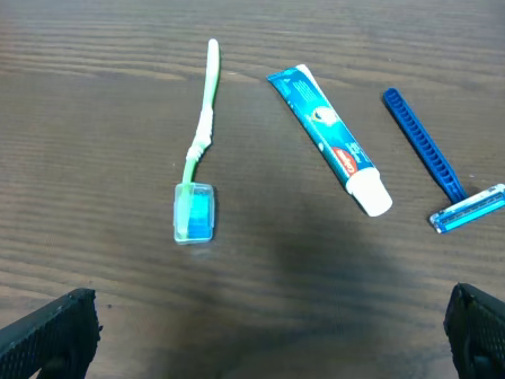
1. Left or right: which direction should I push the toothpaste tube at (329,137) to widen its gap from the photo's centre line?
right
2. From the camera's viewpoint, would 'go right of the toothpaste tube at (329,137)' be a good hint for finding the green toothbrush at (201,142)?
no
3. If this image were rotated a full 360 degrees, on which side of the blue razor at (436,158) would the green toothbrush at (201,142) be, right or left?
left
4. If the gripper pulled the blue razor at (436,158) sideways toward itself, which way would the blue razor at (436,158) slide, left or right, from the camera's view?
left
